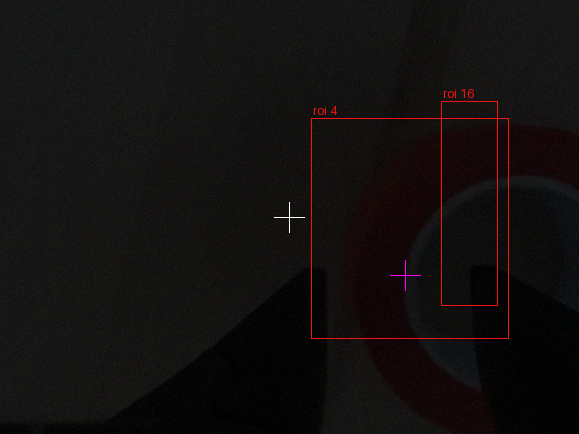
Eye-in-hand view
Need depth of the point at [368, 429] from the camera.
5.6 inches
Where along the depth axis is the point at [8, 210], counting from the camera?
5.3 inches
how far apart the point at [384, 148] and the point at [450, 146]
0.9 inches
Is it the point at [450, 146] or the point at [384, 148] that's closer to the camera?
The point at [450, 146]
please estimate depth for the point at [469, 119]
5.2 inches
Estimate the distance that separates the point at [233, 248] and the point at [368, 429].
2.0 inches
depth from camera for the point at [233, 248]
5.4 inches
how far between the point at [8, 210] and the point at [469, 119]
3.9 inches
